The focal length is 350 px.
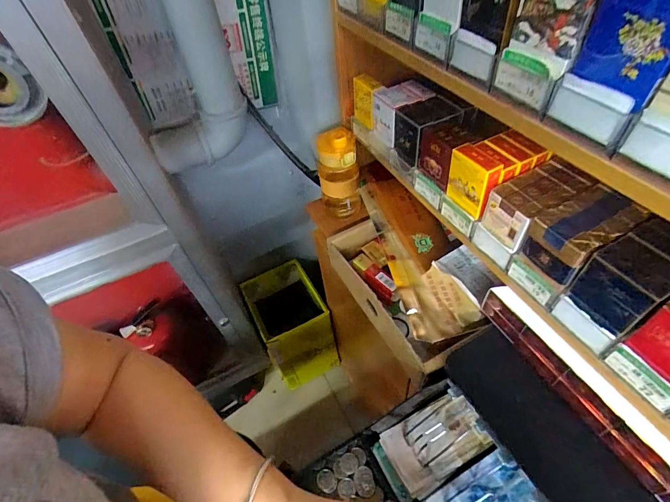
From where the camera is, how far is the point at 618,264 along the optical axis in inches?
11.72

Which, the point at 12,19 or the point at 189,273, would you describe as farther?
the point at 189,273

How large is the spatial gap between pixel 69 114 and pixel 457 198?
19.87 inches

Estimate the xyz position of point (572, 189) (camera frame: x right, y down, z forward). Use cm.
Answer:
(24.8, -6.4, 37.0)

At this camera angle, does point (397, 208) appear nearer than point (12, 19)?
No

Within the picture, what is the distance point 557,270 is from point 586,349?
0.277 ft

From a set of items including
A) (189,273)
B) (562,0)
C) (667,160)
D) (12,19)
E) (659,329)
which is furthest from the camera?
(189,273)

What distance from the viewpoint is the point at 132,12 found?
59.5cm

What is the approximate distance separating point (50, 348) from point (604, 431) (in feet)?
1.565

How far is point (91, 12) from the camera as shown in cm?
57.0

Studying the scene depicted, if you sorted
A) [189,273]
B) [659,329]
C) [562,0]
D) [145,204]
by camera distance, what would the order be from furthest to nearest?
[189,273] > [145,204] > [659,329] > [562,0]

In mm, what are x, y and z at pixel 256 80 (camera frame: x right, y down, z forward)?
(-167, -363, 755)

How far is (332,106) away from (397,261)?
1.561 feet

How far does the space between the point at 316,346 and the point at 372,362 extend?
19.8 centimetres

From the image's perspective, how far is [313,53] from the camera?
0.706 metres

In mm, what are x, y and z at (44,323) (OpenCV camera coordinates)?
(-191, 48, 234)

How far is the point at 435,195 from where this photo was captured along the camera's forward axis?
47.9cm

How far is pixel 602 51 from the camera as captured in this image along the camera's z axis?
242mm

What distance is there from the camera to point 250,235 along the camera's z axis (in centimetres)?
109.4

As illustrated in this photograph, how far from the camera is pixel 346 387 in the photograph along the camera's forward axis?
1.294 m

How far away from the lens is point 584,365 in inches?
13.76

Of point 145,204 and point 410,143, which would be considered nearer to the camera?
point 410,143

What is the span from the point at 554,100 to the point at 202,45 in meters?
0.547
